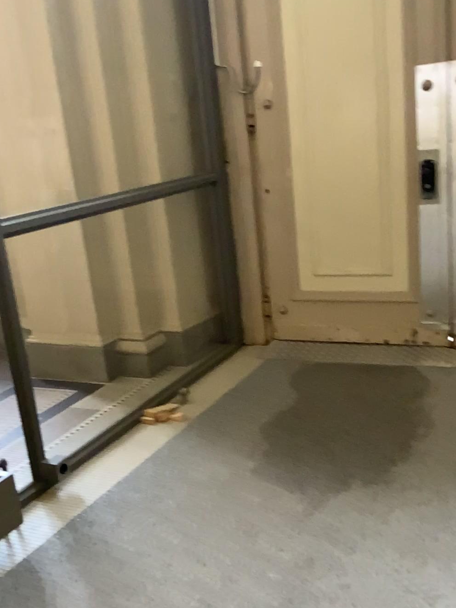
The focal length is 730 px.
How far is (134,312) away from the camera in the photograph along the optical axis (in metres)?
4.58

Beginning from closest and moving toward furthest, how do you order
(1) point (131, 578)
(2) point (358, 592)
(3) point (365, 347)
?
1. (2) point (358, 592)
2. (1) point (131, 578)
3. (3) point (365, 347)

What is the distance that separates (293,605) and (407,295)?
257cm

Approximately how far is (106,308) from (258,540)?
2.22 metres

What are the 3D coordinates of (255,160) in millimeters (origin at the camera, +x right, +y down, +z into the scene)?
(170, -889, 4631)

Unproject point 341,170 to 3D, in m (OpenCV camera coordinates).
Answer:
(0.67, -0.78, 4.39)

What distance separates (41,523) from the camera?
9.46 ft

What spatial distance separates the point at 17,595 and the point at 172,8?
3444 mm

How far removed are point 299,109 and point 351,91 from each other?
320 mm

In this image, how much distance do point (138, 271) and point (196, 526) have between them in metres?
2.17

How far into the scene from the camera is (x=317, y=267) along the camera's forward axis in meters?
4.62

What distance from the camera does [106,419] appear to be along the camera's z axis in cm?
389

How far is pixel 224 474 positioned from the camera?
3125 millimetres

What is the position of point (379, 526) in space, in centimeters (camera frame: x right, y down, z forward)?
(55, 80, 260)

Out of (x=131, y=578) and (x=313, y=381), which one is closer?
(x=131, y=578)

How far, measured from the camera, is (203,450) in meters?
3.38

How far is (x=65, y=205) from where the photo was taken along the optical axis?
3.39 metres

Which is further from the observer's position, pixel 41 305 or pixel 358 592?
pixel 41 305

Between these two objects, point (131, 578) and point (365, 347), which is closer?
point (131, 578)

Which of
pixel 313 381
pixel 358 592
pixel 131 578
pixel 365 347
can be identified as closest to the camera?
pixel 358 592

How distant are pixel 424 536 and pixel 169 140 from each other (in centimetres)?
295

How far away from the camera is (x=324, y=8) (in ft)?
13.8

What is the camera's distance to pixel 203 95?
464 centimetres
